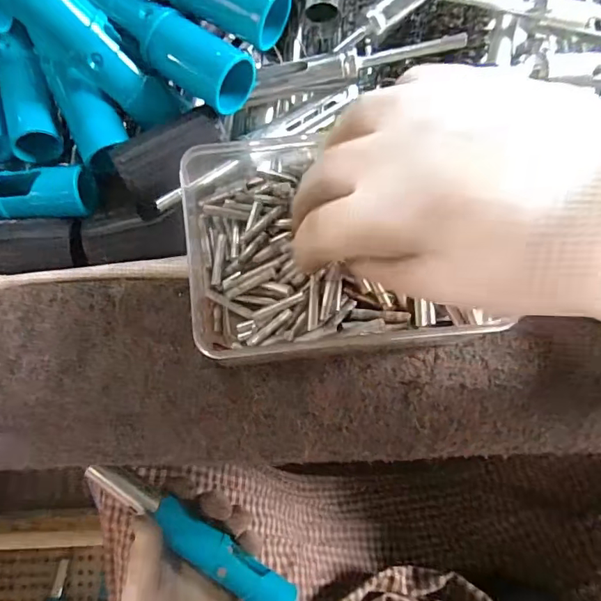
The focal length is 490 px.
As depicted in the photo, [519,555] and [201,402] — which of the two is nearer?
[201,402]

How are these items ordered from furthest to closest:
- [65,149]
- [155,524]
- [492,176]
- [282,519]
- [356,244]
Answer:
[282,519] → [155,524] → [65,149] → [356,244] → [492,176]

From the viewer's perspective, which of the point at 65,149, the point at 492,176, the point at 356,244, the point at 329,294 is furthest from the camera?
the point at 65,149

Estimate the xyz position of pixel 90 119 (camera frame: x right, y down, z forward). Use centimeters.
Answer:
(-11.9, -10.1, 26.3)

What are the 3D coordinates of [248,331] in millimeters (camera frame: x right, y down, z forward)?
(-29, 17, 251)

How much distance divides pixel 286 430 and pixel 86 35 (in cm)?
23.2

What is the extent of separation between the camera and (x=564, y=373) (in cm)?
27.4

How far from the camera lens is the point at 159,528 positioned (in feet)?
1.070

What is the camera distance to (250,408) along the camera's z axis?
0.862ft

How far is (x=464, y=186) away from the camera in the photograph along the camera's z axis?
167 millimetres

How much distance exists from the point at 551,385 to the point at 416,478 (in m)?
0.332

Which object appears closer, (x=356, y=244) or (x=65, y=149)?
(x=356, y=244)

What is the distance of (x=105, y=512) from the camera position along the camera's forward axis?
372 millimetres

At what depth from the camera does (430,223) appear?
0.171m

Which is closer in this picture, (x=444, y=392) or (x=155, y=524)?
(x=444, y=392)

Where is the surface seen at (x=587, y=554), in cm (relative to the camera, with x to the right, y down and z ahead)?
(22.3, 20.4, 42.1)

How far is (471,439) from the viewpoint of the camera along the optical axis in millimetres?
280

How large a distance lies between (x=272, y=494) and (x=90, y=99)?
0.370m

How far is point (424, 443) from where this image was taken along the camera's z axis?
0.912 feet

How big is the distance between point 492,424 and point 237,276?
0.516 ft

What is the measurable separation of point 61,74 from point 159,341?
0.530ft

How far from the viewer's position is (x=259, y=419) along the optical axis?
0.265 metres

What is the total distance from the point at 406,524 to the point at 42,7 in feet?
1.777
